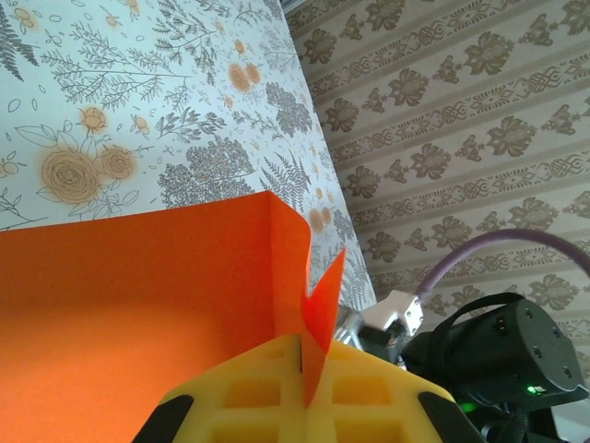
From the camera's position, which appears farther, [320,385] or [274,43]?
[274,43]

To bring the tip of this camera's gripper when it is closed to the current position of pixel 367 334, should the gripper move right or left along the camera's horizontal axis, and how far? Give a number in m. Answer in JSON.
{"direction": "right", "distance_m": 0.034}

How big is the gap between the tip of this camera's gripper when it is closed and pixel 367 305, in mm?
594

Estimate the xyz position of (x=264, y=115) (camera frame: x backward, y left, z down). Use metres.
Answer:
(-0.517, 0.049, -0.153)

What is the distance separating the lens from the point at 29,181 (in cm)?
24.4

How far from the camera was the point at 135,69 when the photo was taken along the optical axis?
34.2 cm

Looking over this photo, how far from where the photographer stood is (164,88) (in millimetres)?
367

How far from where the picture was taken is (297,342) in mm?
84

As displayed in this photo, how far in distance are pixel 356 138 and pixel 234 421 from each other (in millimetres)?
701

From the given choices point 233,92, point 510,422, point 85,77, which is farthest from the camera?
point 233,92

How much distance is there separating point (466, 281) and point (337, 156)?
351mm

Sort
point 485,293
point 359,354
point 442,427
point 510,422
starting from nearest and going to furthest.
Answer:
point 442,427 → point 359,354 → point 510,422 → point 485,293

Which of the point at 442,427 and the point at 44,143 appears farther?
the point at 44,143

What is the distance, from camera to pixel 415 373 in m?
0.259

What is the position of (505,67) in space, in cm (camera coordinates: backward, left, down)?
(-57.0, -33.3, -24.7)

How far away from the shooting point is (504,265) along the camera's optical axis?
0.636 meters

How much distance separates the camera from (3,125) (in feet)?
0.783

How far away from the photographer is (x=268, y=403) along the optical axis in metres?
0.071

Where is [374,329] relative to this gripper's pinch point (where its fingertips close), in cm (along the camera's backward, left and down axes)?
(-9.5, -3.8, 2.2)

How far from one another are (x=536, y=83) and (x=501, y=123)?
7.3cm

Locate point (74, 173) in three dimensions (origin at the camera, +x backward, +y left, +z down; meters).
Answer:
(-0.271, 0.170, -0.037)

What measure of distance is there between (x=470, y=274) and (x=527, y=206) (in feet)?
0.512

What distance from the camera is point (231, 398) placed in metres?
0.068

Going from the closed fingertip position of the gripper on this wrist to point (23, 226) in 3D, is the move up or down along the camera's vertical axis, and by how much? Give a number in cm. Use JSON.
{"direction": "up", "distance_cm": 3.1}

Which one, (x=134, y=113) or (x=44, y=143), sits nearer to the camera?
(x=44, y=143)

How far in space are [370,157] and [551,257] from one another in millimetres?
359

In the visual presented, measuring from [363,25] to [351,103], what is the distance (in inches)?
5.52
